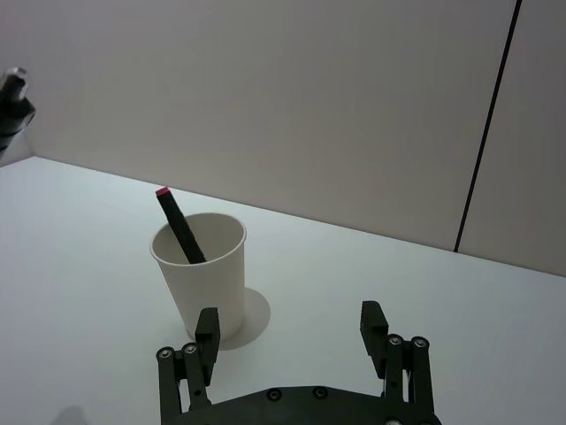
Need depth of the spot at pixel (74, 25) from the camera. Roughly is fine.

57 centimetres

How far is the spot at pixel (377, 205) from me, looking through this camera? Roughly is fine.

49 centimetres

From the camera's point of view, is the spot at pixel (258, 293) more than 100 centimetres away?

no

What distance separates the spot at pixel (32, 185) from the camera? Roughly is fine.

70 centimetres

